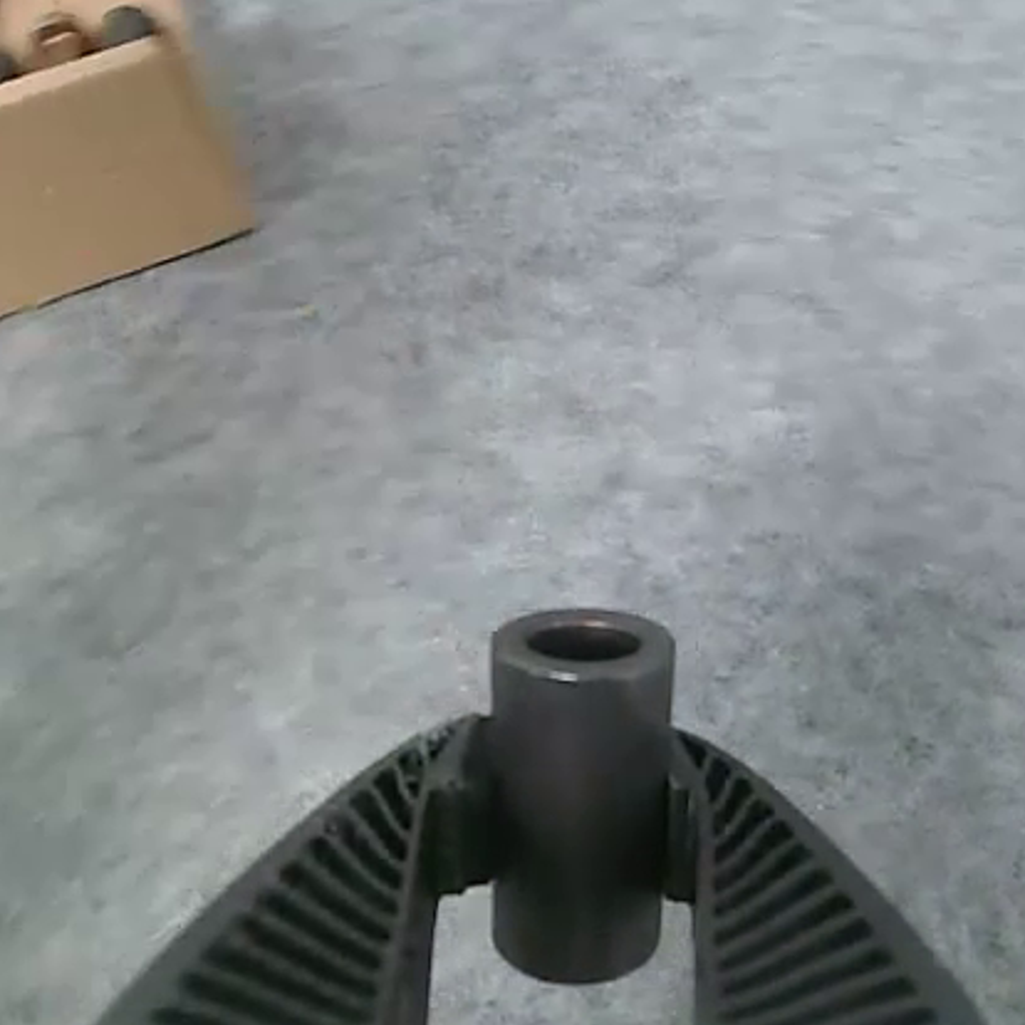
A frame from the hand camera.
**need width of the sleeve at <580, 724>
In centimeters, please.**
1.8 cm

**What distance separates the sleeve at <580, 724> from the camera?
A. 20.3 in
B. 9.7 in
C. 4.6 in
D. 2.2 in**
C

